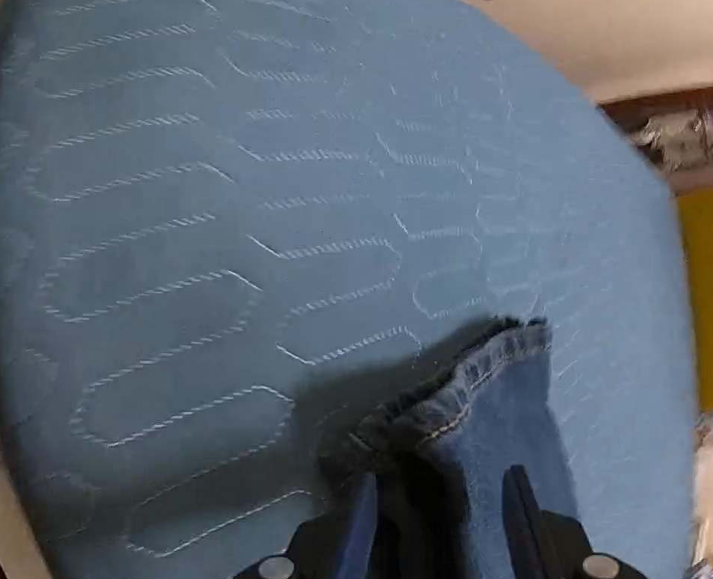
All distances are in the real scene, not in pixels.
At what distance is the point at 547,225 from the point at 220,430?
0.986ft

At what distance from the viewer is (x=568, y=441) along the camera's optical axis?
1.084 feet

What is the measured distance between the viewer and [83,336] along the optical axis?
111 millimetres

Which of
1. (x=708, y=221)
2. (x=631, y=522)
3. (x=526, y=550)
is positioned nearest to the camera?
(x=526, y=550)

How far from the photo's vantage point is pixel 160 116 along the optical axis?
13.4cm

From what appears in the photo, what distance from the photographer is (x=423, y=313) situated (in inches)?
8.48

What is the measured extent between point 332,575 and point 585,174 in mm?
497

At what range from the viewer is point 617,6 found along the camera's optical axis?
1.321m

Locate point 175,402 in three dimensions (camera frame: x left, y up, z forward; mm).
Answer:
(54, -31, 128)

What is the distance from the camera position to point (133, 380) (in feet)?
0.392

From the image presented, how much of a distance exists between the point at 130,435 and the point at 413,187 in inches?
6.55

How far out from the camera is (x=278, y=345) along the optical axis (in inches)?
6.18

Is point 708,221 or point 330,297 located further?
point 708,221

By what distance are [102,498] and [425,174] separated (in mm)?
199

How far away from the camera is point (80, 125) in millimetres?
114

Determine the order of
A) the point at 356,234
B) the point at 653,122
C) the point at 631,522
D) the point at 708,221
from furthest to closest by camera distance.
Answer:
the point at 653,122 > the point at 708,221 > the point at 631,522 > the point at 356,234

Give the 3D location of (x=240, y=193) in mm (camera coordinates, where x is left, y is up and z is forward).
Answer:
(40, 33, 154)

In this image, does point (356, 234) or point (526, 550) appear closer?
point (526, 550)

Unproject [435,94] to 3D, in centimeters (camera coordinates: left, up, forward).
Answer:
(-4.1, 11.4, 25.1)

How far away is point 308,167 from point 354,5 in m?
0.105

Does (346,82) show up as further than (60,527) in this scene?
Yes

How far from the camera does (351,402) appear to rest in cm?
17.6

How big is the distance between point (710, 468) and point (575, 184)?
2.433 m
